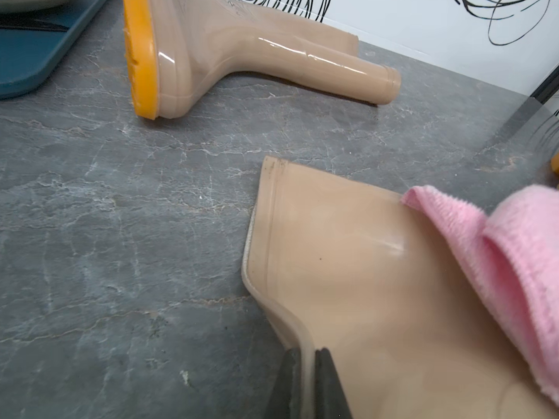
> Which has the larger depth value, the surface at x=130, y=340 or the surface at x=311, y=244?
The surface at x=311, y=244.
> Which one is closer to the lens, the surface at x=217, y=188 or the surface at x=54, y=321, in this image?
The surface at x=54, y=321.
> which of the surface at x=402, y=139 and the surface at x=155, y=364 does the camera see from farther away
The surface at x=402, y=139.
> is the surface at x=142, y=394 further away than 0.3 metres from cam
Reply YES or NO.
NO.
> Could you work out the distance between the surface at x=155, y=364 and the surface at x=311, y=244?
0.099 metres.
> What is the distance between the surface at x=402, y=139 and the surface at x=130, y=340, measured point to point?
0.312 metres.
